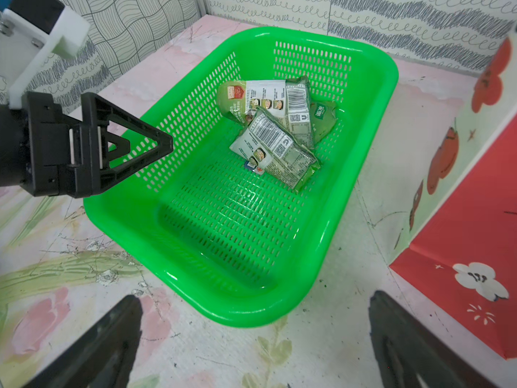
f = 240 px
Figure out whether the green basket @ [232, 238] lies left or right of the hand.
Left

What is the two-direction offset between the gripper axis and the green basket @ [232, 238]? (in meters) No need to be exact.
Left 0.03 m; down 0.13 m

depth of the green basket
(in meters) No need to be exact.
0.31 m

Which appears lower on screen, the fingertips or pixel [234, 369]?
Pixel [234, 369]

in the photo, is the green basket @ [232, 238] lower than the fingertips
No

